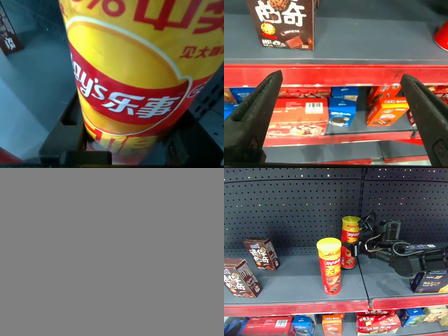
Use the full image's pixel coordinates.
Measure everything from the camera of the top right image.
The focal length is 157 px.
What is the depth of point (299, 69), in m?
0.250
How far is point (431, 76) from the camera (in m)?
0.284
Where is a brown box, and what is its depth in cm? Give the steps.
Location: (281, 23)
Edges: (255, 25), (314, 25)
Size in the image = 314 − 255 = 59 px
True size ≈ 8.8 cm
Distance = focal length × true size ÷ size in the image = 157 × 8.8 ÷ 59 = 23.4 cm
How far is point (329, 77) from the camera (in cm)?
26.5
